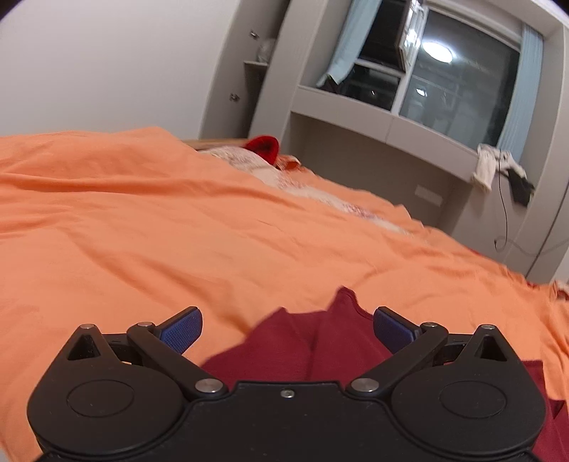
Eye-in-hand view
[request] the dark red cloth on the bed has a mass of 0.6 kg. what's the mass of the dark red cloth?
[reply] the dark red cloth has a mass of 0.6 kg.
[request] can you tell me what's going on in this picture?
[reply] a gripper with black and blue fingers is hovering over a bed with an orange cover and a crumpled dark red cloth, with a window in the background.
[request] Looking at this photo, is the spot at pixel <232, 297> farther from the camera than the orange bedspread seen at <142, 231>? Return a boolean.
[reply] False
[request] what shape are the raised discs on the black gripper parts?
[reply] round, like circles
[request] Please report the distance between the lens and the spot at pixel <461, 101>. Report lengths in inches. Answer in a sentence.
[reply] In this image, the depth of the spot at pixel <461, 101> is roughly 71.1 inches.
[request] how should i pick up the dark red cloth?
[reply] pinch a raised fold of it and lift gently so you don't drag the bed cover along.
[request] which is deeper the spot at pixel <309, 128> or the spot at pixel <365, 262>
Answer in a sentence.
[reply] Looking at the spot at pixel <309, 128> and the spot at pixel <365, 262>, the one further back is the spot at pixel <309, 128>.
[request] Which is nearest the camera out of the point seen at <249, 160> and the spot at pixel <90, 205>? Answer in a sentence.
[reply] Looking at the point seen at <249, 160> and the spot at pixel <90, 205>, the camera sits closer to the spot at pixel <90, 205>.
